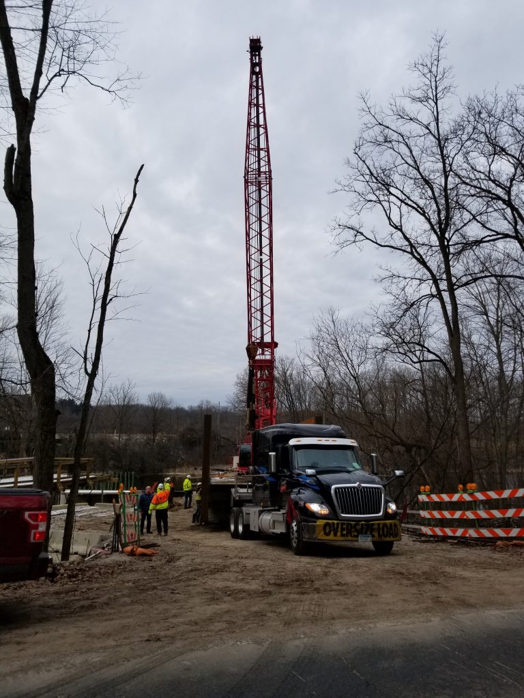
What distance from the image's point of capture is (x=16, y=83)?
1098 cm

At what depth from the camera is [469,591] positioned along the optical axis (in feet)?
27.8

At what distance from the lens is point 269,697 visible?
4465 mm

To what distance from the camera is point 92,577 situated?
1037 centimetres

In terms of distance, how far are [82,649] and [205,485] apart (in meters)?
14.1

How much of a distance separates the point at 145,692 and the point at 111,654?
1046 mm

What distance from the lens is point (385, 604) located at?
25.0ft

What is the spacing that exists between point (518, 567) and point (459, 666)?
6.48 metres

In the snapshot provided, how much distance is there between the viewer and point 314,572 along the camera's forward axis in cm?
1060

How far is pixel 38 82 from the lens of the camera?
444 inches

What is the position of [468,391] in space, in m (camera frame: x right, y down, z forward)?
(10.16, 2.10, 30.27)

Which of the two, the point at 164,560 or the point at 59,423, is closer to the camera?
the point at 164,560

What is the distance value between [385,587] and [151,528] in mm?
13987

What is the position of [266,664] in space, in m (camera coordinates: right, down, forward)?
(0.04, 2.66, 5.19)

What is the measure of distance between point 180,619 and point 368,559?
21.3ft

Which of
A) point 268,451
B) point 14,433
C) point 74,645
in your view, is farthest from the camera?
point 14,433

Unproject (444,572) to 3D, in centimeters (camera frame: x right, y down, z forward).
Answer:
(301, 370, 1015)

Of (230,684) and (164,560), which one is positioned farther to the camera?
(164,560)

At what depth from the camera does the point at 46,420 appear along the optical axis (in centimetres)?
1127

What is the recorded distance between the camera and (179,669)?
199 inches

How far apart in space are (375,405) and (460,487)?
18089 millimetres

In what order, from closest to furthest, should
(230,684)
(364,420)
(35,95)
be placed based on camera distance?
(230,684), (35,95), (364,420)

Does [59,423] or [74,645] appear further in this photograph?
[59,423]
